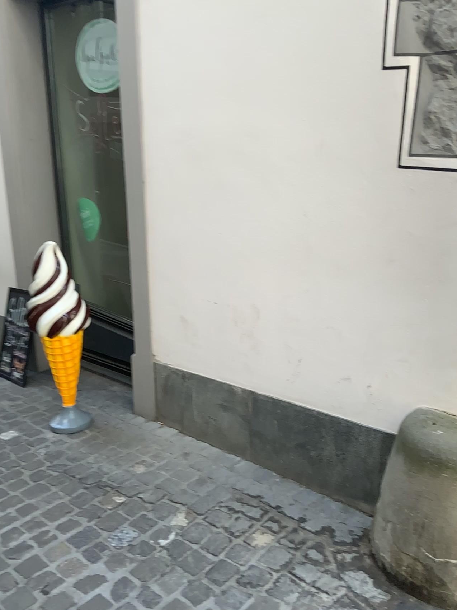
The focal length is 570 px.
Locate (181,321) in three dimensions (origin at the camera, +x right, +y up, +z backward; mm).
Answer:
(-215, -75, -2624)

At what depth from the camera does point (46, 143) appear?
11.6ft

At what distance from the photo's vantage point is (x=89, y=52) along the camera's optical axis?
3.18m

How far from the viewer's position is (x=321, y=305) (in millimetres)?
2040

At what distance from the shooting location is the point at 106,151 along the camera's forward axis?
3982mm

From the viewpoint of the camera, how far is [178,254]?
2.54 m

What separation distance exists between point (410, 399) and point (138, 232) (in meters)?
1.46

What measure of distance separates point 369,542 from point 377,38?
1.58 m

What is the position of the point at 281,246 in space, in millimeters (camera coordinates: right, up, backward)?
(194, 217, -2115)

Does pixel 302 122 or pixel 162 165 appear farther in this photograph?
pixel 162 165

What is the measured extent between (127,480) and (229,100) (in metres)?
1.58

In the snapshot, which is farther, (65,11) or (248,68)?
(65,11)

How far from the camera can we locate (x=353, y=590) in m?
1.72

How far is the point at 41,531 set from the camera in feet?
6.92

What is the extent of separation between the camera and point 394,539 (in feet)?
5.59

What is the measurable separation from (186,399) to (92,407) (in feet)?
2.37

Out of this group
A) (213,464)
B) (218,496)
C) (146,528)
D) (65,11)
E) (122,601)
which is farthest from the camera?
(65,11)

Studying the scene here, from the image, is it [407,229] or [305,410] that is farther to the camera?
[305,410]

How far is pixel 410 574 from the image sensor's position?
1.68 m

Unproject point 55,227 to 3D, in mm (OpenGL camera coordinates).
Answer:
(-1120, 501, -3724)

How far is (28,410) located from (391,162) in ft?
7.93

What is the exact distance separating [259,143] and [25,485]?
1.70 meters

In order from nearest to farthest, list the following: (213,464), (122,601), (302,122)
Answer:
1. (122,601)
2. (302,122)
3. (213,464)
